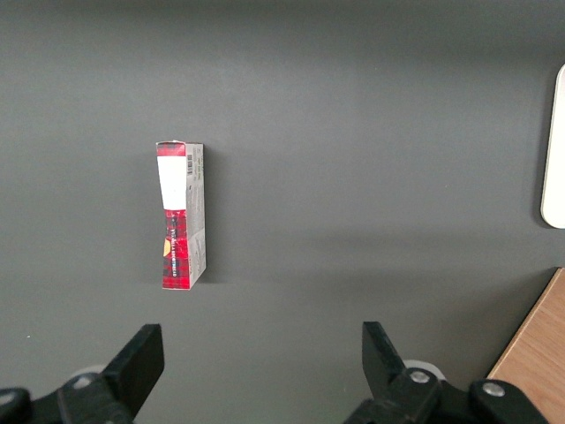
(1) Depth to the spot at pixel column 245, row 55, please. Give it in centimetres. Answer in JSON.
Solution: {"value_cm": 50.0}
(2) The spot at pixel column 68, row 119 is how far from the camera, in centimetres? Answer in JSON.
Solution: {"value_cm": 51.7}
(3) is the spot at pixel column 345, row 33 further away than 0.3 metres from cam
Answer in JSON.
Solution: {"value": true}
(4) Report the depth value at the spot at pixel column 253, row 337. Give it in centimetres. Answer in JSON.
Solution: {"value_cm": 58.9}
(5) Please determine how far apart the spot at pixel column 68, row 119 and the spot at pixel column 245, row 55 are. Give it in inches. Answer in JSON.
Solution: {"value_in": 11.3}
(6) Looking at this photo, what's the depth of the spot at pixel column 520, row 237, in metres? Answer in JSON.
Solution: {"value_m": 0.554}
